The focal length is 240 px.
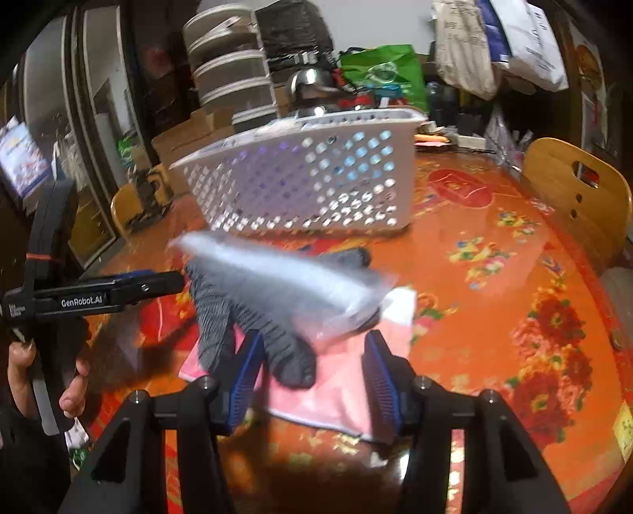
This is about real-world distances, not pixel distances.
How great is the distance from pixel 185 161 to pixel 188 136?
0.377 metres

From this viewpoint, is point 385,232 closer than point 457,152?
Yes

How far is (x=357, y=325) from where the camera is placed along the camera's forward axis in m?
0.138

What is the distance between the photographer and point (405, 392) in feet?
0.227

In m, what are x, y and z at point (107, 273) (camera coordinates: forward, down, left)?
(0.348, 0.003, 0.402)

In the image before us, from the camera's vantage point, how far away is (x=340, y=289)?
5.92 inches

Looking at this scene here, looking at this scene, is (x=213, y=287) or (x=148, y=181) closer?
(x=213, y=287)

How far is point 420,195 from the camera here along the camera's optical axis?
0.315 meters

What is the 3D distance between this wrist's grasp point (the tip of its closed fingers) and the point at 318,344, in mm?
8

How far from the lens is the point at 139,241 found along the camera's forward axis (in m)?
0.418

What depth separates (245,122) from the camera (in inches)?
23.21

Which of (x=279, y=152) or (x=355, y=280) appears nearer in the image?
(x=355, y=280)

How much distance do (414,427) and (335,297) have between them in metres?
0.097

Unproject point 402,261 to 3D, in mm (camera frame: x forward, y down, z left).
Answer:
(217, -9, -83)

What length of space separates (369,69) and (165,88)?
104.6 centimetres

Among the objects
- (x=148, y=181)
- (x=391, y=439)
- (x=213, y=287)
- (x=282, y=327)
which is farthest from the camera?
(x=148, y=181)

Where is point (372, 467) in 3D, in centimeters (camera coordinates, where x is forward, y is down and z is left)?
(9.6, 10.5, -3.1)

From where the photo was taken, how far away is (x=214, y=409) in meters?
0.063

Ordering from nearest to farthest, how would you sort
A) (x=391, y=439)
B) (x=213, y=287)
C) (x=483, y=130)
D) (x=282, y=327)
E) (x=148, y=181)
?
(x=391, y=439), (x=282, y=327), (x=213, y=287), (x=148, y=181), (x=483, y=130)

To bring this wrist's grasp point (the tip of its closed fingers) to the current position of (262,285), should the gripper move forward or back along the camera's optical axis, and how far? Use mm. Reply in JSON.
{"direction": "forward", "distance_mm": 48}

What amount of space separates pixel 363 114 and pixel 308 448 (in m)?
0.411

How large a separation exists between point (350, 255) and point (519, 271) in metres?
0.170

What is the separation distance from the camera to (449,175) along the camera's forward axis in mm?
365

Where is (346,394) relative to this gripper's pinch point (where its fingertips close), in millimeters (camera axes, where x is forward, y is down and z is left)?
(-12, 30, -17)

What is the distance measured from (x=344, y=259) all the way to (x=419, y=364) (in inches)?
4.28

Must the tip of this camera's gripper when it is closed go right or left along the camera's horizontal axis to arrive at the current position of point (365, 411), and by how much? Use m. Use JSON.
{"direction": "right", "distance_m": 0.026}

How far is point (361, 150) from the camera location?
0.186 m
